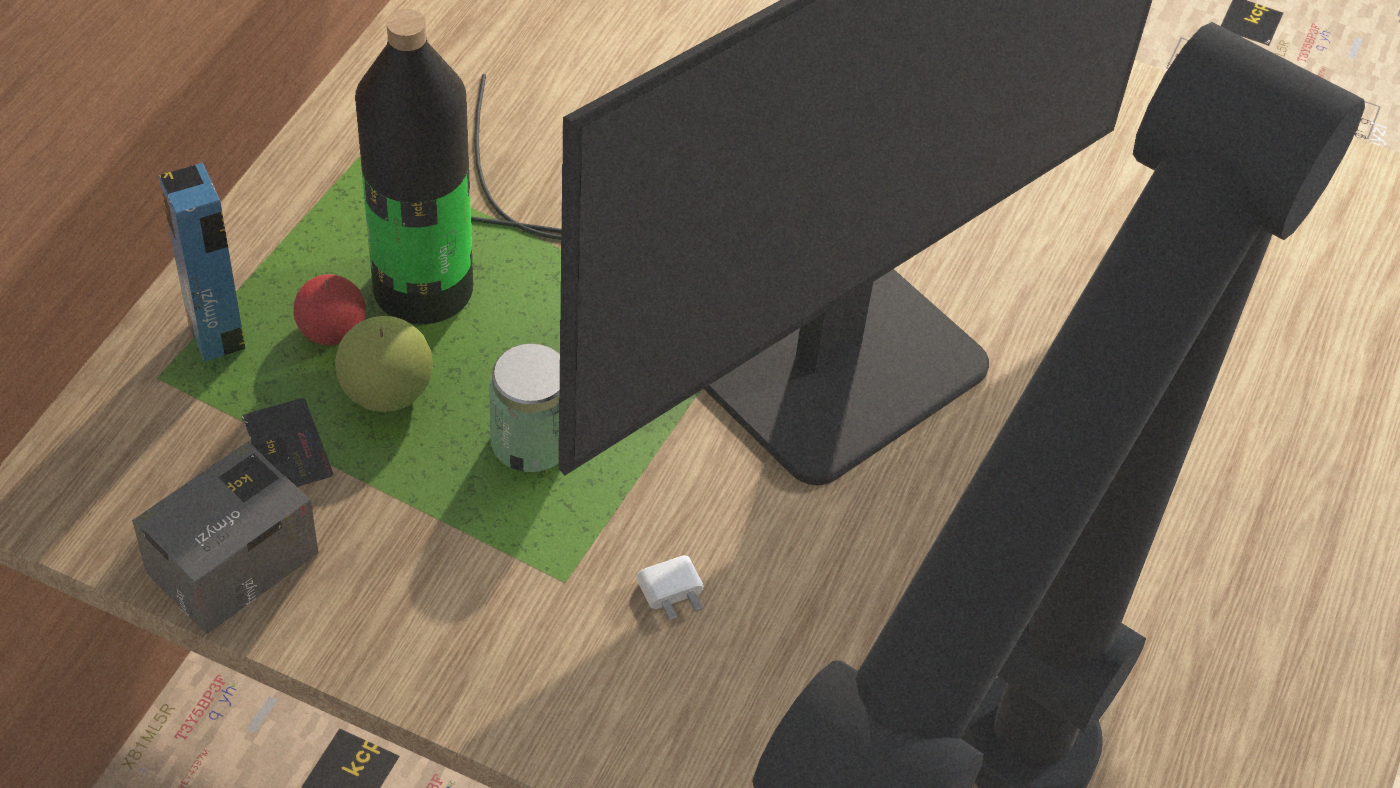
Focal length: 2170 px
Along the optical axis, what's the offset from the monitor located at (809,211) to the spot at pixel (1038,201)? Roughly is fine. Reply in plain English.
=> 0.4m, approximately.
Along the optical axis, what's the offset from the spot at pixel (1081,406) to the jar located at (525,407)? Roughly is fine. Reply in plain English.
=> 0.6m, approximately.
Along the optical axis, what's the offset from the spot at pixel (259,537) to the spot at pixel (165,644)? Roughly is fine. Reply in plain English.
=> 1.0m, approximately.
Along the optical axis, what's the offset from the spot at pixel (921,676) to the box located at (226,536)? Roughly is fine. Reply in plain English.
=> 0.6m, approximately.
The spot at pixel (1139,683) is how far from the camera? Roughly is fine. Reply in plain English.
=> Estimated at 1.7m.
Depth estimate for the spot at pixel (209,469), please. Roughly is fine. Reply in plain English.
=> Somewhere near 1.7m.
In the actual world, the monitor located at (809,211) is how far from the box located at (226,536)? Roughly is fine. Reply in plain English.
=> About 0.5m apart.
